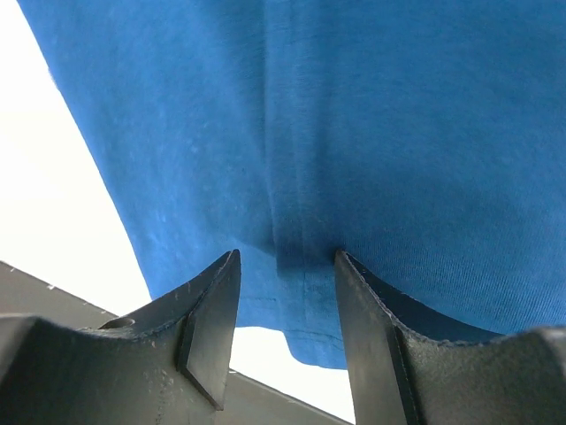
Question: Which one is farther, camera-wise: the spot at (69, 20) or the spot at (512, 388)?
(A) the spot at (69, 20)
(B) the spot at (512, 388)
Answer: (A) the spot at (69, 20)

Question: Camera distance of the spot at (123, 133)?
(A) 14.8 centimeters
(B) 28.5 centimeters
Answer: (A) 14.8 centimeters

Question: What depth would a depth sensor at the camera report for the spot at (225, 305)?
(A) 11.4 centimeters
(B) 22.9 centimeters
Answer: (A) 11.4 centimeters

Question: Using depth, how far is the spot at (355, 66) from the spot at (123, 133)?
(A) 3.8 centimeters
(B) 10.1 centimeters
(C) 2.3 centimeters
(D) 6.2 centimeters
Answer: (B) 10.1 centimeters

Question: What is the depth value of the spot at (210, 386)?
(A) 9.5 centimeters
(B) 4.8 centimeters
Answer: (A) 9.5 centimeters

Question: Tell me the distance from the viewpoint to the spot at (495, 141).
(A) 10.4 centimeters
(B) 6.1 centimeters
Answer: (A) 10.4 centimeters

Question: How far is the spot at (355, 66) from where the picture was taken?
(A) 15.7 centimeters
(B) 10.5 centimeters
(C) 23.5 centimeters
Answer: (B) 10.5 centimeters

